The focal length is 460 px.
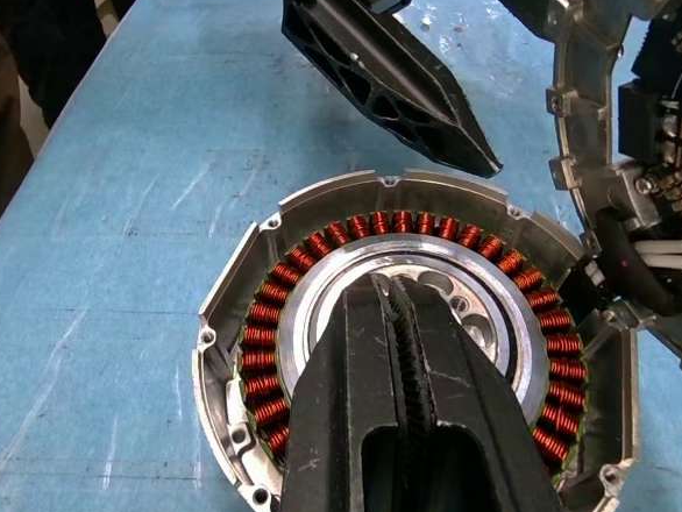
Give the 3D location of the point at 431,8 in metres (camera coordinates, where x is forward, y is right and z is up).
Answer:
(0.266, 0.053, 0.145)

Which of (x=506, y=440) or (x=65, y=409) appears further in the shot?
(x=65, y=409)

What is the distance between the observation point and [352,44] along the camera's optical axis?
12.4 cm

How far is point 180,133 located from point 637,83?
169 mm

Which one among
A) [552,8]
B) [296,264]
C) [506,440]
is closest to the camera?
[506,440]

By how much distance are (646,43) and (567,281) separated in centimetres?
5.6

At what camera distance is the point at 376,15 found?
0.123 meters

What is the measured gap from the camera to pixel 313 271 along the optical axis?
0.112 m

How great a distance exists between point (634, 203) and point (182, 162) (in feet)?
0.525

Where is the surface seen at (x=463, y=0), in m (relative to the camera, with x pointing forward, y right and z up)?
(0.272, 0.074, 0.153)

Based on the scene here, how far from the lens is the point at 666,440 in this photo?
4.90 inches

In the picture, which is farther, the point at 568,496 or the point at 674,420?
the point at 674,420

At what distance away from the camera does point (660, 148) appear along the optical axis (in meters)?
0.088

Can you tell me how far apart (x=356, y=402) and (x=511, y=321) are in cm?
6.0

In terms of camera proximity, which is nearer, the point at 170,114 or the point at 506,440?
the point at 506,440

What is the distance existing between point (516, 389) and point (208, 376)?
6.8cm

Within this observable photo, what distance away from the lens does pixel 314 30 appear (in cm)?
12.8

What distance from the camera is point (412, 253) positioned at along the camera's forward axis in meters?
0.117

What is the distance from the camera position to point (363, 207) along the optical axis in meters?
0.133

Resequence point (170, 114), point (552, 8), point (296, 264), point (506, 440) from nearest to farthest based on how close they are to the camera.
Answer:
point (506, 440), point (552, 8), point (296, 264), point (170, 114)

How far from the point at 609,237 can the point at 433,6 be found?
0.721ft

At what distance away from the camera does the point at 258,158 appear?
0.190 m

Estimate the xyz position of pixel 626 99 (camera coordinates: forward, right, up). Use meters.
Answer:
(0.091, 0.057, 0.031)
